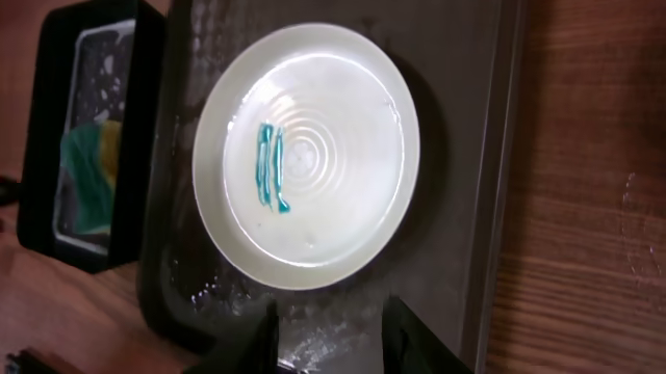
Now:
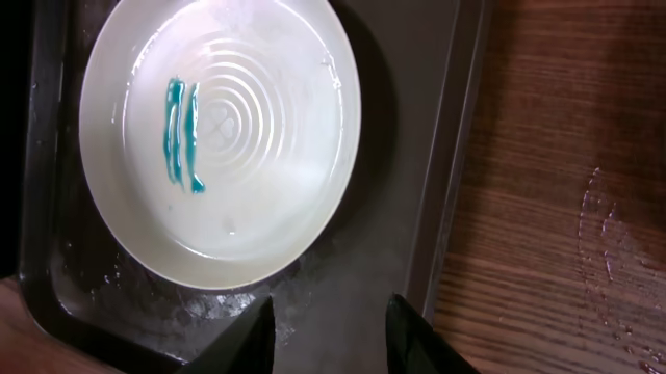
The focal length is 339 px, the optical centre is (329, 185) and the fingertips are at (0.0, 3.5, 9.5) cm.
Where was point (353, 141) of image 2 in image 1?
[414, 161]
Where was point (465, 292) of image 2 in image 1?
[521, 288]
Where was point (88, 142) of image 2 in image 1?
[198, 175]
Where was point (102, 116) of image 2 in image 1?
[209, 155]
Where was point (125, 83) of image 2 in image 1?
[226, 129]
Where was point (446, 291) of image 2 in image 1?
[503, 287]
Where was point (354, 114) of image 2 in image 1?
[413, 140]
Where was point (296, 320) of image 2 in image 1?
[368, 323]
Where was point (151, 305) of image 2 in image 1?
[242, 309]
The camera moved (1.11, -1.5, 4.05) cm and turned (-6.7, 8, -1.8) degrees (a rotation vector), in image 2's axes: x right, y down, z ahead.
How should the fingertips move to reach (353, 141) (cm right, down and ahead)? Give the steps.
Match in image 1: (414, 161)
Lens distortion: small
With the camera's turn undone = (414, 161) rotated by (6.7, -8, 1.8) degrees = (367, 124)
Shift in y = 124 - 141 = -17 px
Pixels from centre = 124 - 185 = -61 px
Depth = (focal length * move down - pixels from centre * move ahead) / shift = (339 * (-1.5) - (-61) * 4.05) / (-17) = (-508.5 - (-247.05)) / (-17) = -261.45 / (-17) = 15.4 cm
Right of the camera = (x - centre x) * depth / focal length = (353 - 329) * 15.4 / 339 = 1.1 cm
Down from the camera = (y - centre y) * depth / focal length = (141 - 185) * 15.4 / 339 = -2.0 cm
Offset = (right, down, depth) - fingertips = (1.1, -2.0, 15.4) - (0.0, 3.5, 9.5) = (1.1, -5.5, 5.9) cm
Is that point where the fingertips would close? no
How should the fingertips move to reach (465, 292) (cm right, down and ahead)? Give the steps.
Match in image 1: (521, 288)
Lens distortion: small
With the camera's turn undone = (521, 288) rotated by (6.7, -8, 1.8) degrees = (456, 246)
Shift in y = 246 - 292 = -46 px
Pixels from centre = 246 - 185 = 61 px
Depth = (focal length * move down - pixels from centre * move ahead) / shift = (339 * (-1.5) - 61 * 4.05) / (-46) = (-508.5 - 247.05) / (-46) = -755.55 / (-46) = 16.4 cm
Right of the camera = (x - centre x) * depth / focal length = (465 - 329) * 16.4 / 339 = 6.6 cm
Down from the camera = (y - centre y) * depth / focal length = (292 - 185) * 16.4 / 339 = 5.2 cm
Offset = (right, down, depth) - fingertips = (6.6, 5.2, 16.4) - (0.0, 3.5, 9.5) = (6.6, 1.7, 6.9) cm
Is that point where the fingertips would close? no
